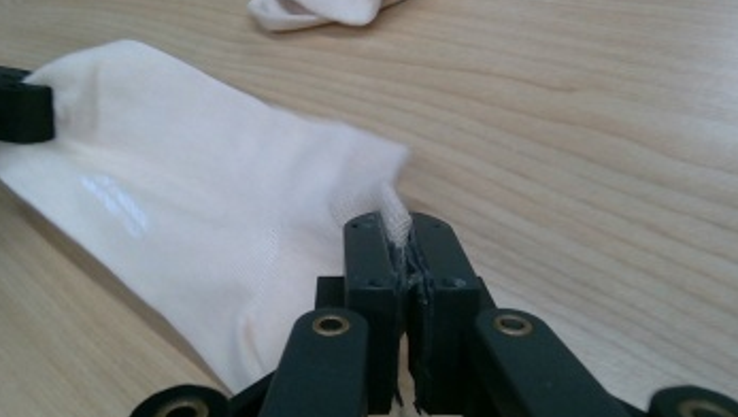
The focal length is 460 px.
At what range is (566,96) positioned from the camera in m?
0.171

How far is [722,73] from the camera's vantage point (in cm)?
16.2

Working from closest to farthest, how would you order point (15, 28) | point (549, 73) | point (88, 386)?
point (88, 386), point (549, 73), point (15, 28)

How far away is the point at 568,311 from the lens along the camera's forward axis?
128mm

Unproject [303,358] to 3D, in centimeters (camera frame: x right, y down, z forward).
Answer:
(-0.9, 2.0, 6.2)

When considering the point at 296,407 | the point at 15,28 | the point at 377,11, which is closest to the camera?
the point at 296,407

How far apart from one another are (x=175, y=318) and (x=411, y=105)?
0.117 meters

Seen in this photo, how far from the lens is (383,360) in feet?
0.253

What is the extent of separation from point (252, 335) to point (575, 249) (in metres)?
0.095

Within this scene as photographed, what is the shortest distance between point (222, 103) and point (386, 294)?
12.8 cm

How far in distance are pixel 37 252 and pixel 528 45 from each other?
8.63 inches

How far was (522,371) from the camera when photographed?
0.060m

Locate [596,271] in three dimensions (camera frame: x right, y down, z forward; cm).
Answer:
(6.5, 1.8, 13.3)

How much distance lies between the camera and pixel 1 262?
0.188 metres

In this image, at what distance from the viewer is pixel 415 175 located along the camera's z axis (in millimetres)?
166

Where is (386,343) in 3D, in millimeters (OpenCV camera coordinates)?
(3, 23, 77)

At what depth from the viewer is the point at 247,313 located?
0.120 m

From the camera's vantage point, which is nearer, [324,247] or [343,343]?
[343,343]

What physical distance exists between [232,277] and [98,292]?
75mm

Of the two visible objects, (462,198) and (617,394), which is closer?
(617,394)

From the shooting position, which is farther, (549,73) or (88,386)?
(549,73)

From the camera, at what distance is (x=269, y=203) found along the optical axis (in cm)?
14.4

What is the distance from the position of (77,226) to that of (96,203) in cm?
1.1
